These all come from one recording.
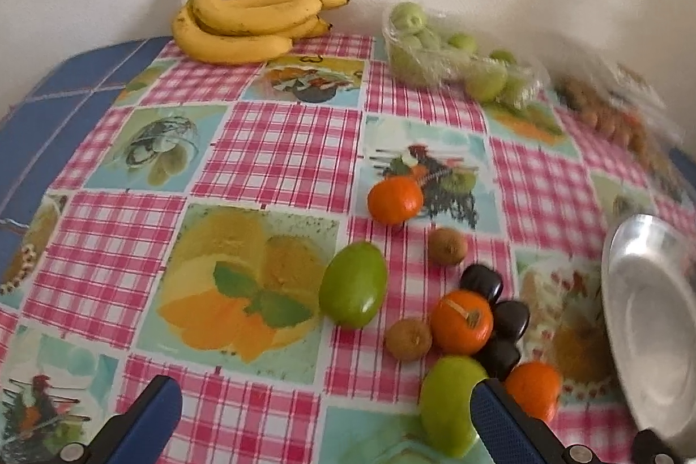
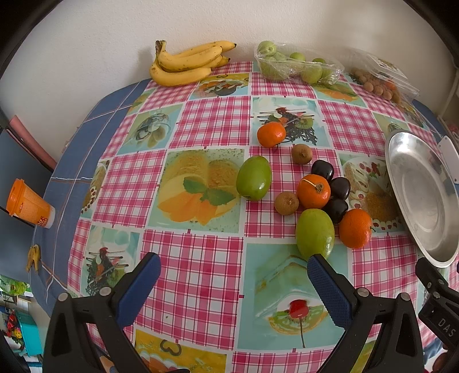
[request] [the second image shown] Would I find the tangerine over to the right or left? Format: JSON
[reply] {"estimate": "right"}
